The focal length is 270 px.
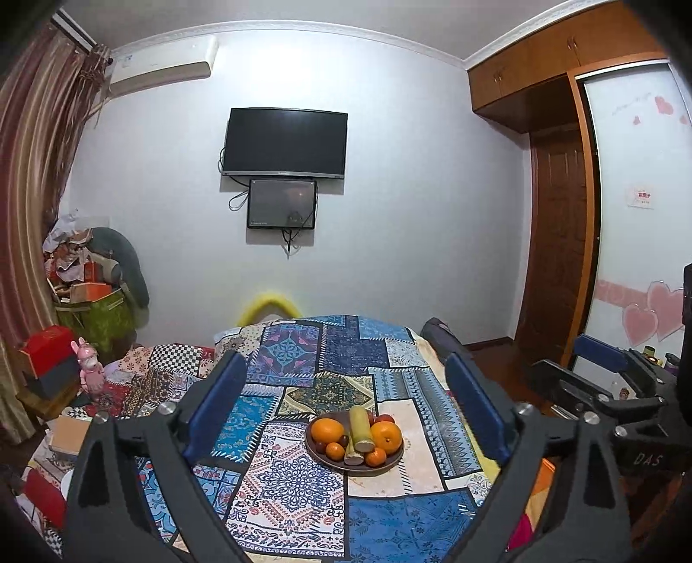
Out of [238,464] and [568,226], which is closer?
[238,464]

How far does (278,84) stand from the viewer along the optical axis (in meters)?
1.324

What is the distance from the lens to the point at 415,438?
0.466 meters

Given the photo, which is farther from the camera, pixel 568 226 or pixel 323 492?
pixel 568 226

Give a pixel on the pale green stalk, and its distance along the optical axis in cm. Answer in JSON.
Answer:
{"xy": [361, 426], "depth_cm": 41.8}

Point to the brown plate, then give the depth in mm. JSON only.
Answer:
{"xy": [317, 450], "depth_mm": 406}

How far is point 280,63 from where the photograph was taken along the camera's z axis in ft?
4.216

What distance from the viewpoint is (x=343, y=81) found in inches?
55.58

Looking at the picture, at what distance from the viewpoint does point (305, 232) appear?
156.5cm

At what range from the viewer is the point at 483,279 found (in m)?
1.977

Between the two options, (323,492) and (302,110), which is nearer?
(323,492)

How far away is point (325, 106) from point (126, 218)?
4.822 ft

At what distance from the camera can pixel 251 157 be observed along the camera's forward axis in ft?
4.374

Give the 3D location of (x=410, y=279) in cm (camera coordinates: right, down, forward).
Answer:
(43.8, -0.2, 180.1)

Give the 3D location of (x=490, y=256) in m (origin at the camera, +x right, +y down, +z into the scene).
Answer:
(1.180, -0.190, 1.953)

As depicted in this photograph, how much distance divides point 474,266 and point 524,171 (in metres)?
1.091

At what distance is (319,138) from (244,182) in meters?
0.515

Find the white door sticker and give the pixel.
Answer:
(641, 197)

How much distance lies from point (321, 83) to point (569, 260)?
2244 millimetres

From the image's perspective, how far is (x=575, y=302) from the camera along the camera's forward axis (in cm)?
149.3
